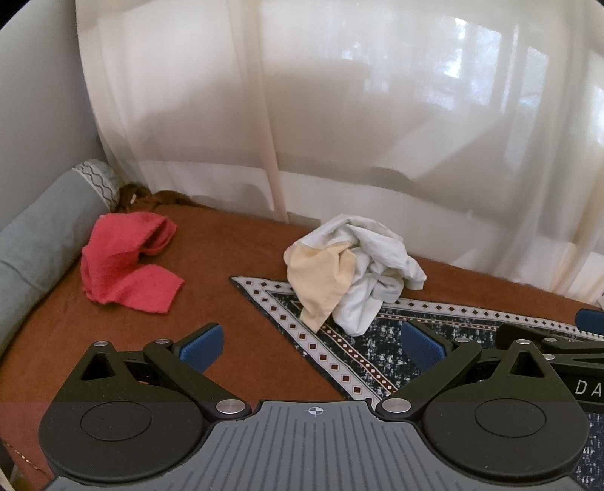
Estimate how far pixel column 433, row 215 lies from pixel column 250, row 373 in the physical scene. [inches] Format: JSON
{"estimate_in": 15.3}
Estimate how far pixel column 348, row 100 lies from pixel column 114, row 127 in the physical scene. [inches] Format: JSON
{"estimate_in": 21.4}
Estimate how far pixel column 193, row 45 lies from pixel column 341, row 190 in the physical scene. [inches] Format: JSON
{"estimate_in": 14.9}
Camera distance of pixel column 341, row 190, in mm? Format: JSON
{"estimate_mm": 493}
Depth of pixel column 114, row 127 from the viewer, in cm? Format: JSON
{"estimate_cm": 49.6}
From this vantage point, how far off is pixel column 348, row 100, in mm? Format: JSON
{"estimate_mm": 375}
